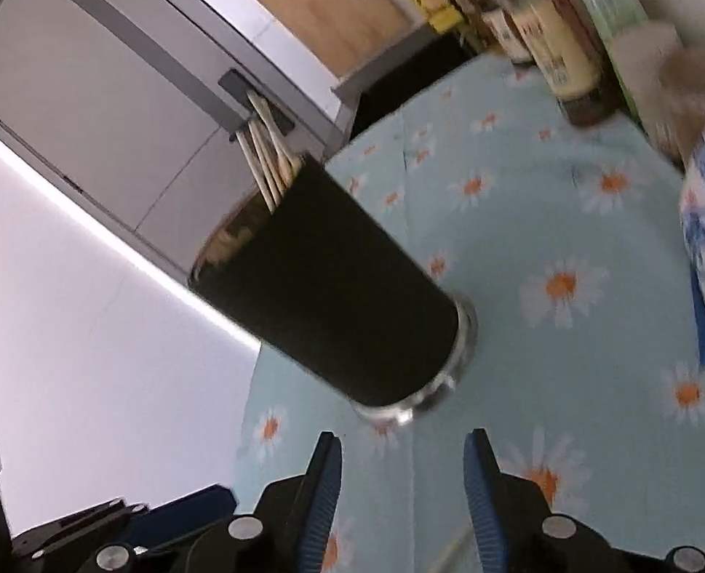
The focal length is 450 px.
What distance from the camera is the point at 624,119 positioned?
12.50 inches

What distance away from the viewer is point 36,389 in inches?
45.25

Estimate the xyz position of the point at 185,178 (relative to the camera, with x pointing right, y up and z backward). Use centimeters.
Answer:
(-58.4, 38.3, -145.3)

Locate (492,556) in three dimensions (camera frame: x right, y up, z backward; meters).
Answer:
(0.027, -0.053, -0.074)

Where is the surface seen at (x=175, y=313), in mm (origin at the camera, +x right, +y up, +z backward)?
(-730, -98, -1740)

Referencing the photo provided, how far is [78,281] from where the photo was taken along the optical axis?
1.44 m

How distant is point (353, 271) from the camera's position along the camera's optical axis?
249 mm

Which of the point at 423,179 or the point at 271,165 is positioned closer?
the point at 271,165

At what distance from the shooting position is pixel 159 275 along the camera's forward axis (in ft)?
5.69

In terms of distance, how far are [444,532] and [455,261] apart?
22.2 centimetres

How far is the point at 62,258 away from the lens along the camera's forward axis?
1422 millimetres

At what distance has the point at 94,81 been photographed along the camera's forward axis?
47.10 inches

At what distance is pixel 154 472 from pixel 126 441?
0.14m

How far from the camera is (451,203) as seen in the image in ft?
1.42

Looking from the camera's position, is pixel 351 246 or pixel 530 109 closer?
pixel 351 246

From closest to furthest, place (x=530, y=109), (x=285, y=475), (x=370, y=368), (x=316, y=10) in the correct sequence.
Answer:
(x=370, y=368), (x=285, y=475), (x=530, y=109), (x=316, y=10)

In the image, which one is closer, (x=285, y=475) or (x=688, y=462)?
(x=688, y=462)

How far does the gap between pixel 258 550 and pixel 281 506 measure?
16 mm

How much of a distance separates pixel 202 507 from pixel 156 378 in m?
1.53

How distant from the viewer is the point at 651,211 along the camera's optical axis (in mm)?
246

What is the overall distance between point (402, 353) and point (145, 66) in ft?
4.46

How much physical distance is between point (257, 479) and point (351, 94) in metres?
1.07

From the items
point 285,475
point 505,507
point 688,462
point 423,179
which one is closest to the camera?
point 505,507
